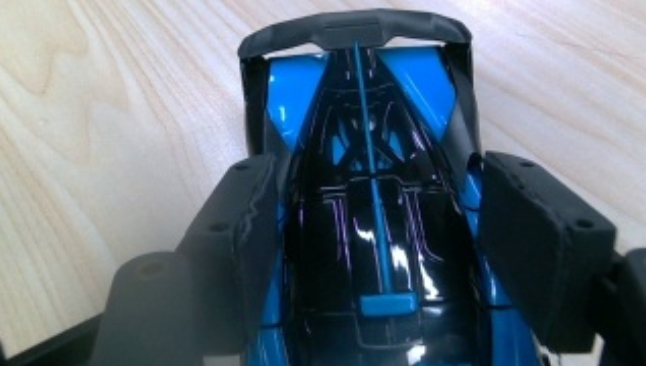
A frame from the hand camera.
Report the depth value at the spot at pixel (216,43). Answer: 178 millimeters
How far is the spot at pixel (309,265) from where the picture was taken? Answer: 88 millimeters
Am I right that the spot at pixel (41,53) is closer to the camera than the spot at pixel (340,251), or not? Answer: no
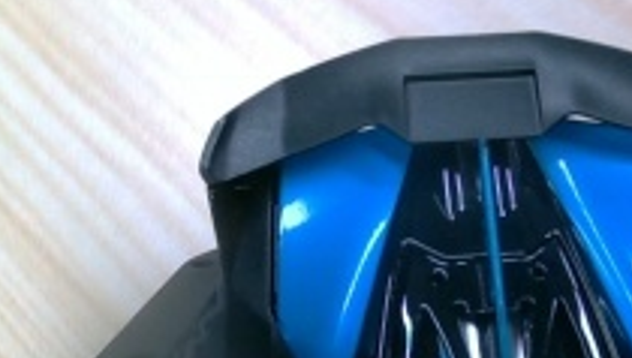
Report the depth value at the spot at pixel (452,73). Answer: 76 millimeters
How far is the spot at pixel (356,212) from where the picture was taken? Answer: 76 millimeters
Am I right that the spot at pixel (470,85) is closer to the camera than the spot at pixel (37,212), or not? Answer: yes
